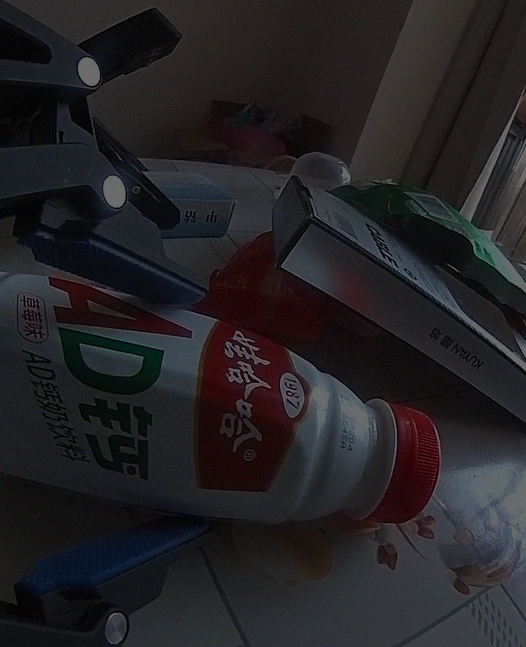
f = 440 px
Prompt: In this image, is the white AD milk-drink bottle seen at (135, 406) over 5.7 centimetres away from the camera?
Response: yep

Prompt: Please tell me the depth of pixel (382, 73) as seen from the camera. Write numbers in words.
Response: one hundred thirteen centimetres

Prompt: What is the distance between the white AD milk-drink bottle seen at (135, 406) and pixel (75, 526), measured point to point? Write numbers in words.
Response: six centimetres

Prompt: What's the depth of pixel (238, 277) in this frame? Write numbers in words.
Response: twenty-two centimetres

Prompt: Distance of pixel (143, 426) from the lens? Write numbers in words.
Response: ten centimetres

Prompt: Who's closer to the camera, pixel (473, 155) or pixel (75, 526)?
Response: pixel (75, 526)

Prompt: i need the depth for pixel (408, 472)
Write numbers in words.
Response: twelve centimetres

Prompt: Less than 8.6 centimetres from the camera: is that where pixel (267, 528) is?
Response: nope

